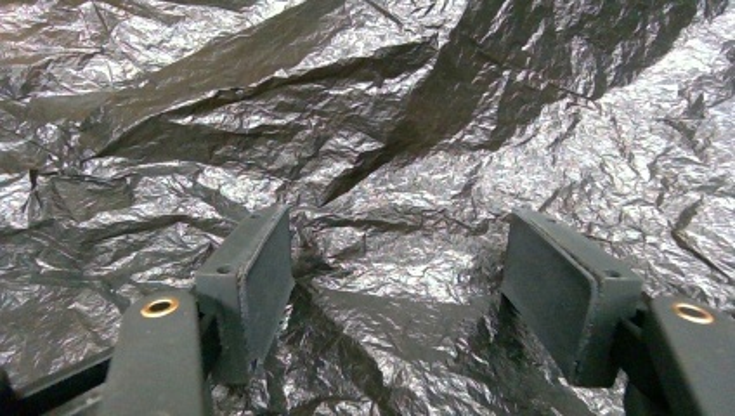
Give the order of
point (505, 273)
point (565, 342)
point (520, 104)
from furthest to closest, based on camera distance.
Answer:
point (520, 104), point (505, 273), point (565, 342)

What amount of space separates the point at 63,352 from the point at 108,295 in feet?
0.053

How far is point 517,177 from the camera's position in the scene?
0.362 ft

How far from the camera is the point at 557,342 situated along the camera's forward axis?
7.2 cm

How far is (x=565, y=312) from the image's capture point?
0.069 m

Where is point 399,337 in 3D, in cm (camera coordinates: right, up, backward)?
(0.9, -3.4, -9.8)

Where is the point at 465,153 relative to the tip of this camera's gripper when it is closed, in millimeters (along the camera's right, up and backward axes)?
(21, 23, -3)

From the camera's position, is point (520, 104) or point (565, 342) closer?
point (565, 342)

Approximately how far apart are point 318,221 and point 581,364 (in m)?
0.073

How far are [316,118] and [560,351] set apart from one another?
8.6 centimetres

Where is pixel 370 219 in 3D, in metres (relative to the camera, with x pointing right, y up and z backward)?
(0.001, -0.003, -0.111)

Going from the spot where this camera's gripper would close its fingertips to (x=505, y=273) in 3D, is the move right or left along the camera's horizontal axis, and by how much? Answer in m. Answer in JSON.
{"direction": "right", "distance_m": 0.025}

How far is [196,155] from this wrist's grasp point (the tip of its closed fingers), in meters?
0.064

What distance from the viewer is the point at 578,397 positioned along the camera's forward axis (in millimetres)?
84

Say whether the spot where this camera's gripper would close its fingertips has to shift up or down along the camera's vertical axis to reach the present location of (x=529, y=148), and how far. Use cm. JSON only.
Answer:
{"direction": "up", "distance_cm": 2.4}

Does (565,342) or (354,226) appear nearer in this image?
(565,342)

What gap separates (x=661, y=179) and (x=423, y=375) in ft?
0.272

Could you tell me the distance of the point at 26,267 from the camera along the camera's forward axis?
0.335 feet

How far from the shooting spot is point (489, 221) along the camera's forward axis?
11.0cm

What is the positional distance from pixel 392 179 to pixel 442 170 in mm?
15

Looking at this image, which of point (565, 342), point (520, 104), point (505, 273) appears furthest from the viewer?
point (520, 104)

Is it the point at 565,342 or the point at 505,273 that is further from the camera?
the point at 505,273

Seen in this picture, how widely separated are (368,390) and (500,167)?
7.2 cm

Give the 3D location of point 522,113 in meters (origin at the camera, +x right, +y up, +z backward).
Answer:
(0.048, 0.029, -0.115)

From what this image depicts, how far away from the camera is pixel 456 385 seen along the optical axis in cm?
9.1

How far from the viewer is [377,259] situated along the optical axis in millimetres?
108

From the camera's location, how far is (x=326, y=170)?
0.112 meters
